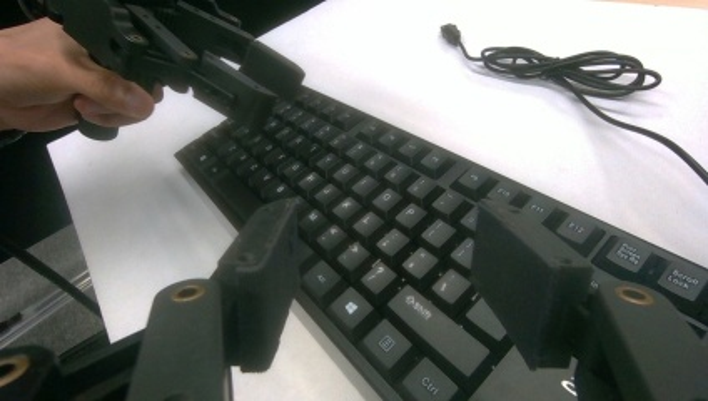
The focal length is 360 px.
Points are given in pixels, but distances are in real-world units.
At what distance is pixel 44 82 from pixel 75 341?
1082mm

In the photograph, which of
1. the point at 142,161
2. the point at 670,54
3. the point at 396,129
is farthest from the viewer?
the point at 142,161

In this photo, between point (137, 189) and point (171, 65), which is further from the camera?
point (137, 189)

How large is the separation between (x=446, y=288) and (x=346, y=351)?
5.3 centimetres

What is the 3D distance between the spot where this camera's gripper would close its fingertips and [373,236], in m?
0.084

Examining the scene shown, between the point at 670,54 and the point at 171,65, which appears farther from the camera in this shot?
the point at 670,54

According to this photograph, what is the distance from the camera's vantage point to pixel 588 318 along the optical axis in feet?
0.218

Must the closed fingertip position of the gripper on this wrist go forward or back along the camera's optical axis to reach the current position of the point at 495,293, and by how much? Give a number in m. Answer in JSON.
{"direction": "back", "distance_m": 0.024}

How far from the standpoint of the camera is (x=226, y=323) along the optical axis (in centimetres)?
7.0

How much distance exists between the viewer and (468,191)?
200mm

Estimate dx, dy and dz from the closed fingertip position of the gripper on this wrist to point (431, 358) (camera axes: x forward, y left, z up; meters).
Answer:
(0.037, -0.024, -0.059)

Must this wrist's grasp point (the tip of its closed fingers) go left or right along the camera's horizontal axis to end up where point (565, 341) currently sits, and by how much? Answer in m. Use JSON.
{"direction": "right", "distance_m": 0.033}

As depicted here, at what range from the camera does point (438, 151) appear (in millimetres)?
225

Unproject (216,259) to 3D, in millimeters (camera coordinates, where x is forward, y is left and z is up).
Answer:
(236, 89, -39)

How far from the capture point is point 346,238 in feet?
0.649

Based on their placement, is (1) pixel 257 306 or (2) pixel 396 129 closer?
(1) pixel 257 306

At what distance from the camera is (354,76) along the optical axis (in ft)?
1.196

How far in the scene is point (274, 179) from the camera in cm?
24.7

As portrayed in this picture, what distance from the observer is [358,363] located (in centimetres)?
15.5

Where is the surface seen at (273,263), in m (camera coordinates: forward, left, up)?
(0.074, 0.016, -0.013)

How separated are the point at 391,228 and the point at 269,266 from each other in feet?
0.433

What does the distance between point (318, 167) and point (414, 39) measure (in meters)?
0.231

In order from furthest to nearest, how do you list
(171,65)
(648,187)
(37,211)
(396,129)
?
1. (37,211)
2. (396,129)
3. (648,187)
4. (171,65)

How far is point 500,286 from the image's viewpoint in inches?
3.39

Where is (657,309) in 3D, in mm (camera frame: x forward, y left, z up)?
(61, -51, -18)

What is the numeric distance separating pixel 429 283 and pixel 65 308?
1327 millimetres

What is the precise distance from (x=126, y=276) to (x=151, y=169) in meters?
0.119
